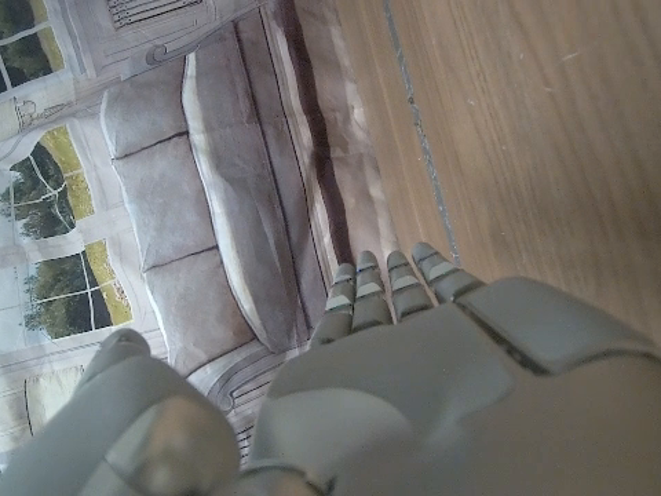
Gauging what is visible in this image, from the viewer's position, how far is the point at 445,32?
0.217m

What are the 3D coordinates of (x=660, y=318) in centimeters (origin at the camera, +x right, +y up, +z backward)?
(12.2, -2.4, -11.0)

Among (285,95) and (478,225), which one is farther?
(285,95)

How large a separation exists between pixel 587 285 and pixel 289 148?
19.35 inches

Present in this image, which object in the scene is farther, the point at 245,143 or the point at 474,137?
the point at 245,143

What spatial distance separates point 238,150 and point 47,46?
48.6 centimetres

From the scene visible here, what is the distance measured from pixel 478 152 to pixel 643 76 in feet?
0.369

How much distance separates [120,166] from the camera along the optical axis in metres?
0.550

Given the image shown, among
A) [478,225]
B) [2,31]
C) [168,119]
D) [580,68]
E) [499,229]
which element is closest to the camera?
[580,68]

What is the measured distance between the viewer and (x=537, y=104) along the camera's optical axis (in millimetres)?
146

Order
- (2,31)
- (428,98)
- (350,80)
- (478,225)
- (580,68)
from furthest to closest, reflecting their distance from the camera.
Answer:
(2,31)
(350,80)
(428,98)
(478,225)
(580,68)

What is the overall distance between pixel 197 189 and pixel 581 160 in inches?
20.96

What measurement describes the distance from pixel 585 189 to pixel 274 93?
53.0cm

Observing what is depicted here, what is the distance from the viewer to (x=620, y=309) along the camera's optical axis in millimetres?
126

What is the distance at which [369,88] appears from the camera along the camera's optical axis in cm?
49.1

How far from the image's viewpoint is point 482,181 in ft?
0.701

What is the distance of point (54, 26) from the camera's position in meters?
0.649

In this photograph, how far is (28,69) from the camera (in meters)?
0.653

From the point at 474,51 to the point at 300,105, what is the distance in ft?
1.397

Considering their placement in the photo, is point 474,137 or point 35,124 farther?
point 35,124

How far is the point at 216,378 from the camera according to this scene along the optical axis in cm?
51.8

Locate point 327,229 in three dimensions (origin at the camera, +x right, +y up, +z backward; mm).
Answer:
(-6, 31, -568)

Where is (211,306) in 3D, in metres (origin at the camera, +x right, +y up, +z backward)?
(-0.202, -0.092, -0.523)
